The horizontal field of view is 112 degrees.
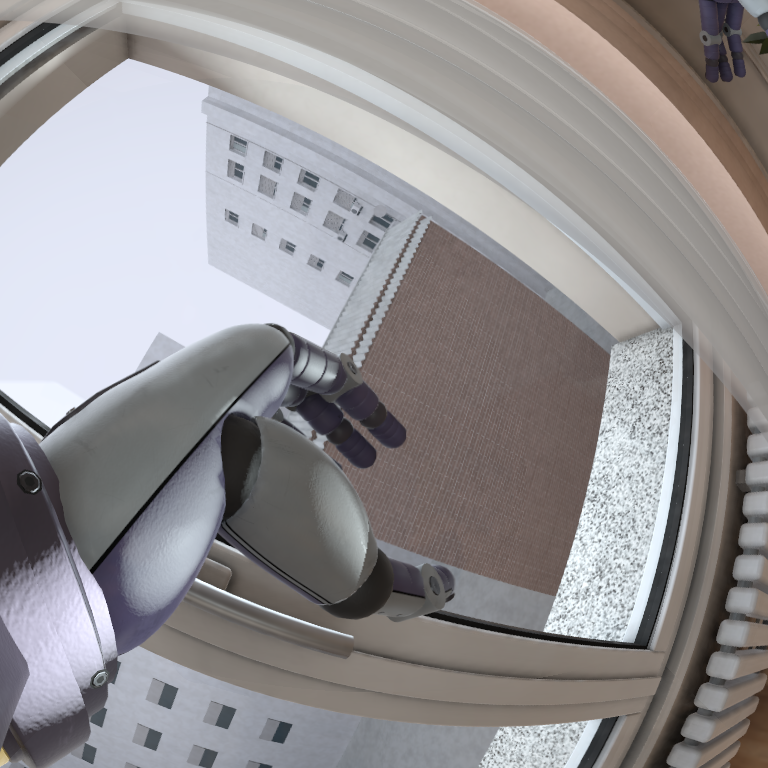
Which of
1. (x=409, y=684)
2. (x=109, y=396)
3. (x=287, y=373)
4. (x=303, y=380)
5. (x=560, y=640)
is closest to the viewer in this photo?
(x=109, y=396)

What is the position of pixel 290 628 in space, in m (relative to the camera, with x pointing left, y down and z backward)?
(0.057, 0.149, -0.204)

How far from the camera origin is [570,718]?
319mm

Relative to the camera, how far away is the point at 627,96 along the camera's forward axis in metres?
0.30

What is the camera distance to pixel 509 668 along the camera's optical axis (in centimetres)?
30.7

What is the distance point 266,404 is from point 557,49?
46.9 cm

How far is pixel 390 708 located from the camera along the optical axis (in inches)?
10.22

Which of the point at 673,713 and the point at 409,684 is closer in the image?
the point at 409,684

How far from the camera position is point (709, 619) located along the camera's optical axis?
17.92 inches

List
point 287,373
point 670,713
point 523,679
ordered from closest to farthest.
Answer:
point 287,373
point 523,679
point 670,713

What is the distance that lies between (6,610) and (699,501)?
756 mm

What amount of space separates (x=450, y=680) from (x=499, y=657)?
2.42 inches

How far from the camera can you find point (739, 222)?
0.34m

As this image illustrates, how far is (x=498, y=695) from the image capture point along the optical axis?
0.941ft

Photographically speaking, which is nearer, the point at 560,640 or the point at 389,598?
the point at 389,598

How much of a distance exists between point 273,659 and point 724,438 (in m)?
0.79

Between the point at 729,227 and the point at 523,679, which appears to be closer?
the point at 523,679

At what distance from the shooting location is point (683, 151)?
0.32m

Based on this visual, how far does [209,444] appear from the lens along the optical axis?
7.0 centimetres

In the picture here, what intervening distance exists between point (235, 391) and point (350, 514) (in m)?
0.04

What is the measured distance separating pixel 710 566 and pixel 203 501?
76.6cm

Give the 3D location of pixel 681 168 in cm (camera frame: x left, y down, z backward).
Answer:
(-37.4, -27.1, -34.1)

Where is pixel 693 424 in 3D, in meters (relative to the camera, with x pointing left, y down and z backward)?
(-0.541, 0.071, -0.536)
